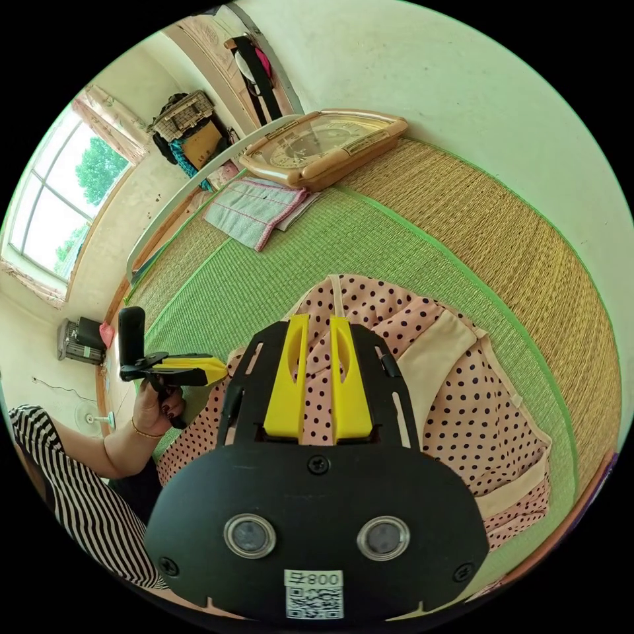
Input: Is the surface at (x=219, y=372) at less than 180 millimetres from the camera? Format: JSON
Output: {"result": false}
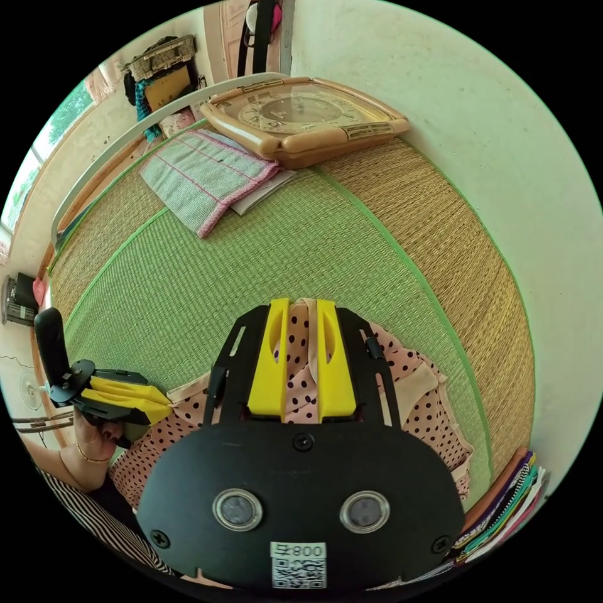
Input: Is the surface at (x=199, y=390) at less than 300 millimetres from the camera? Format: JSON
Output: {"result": true}
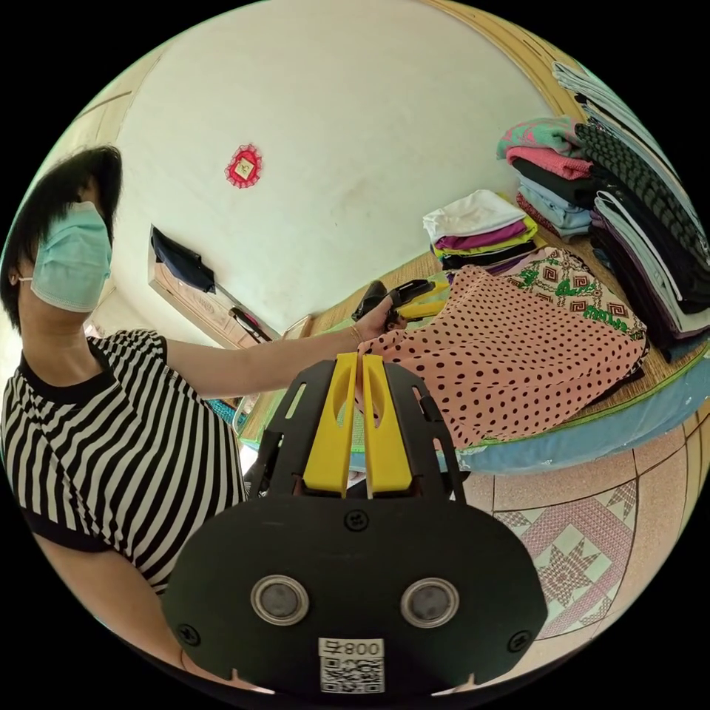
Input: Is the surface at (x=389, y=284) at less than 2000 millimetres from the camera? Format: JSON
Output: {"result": true}
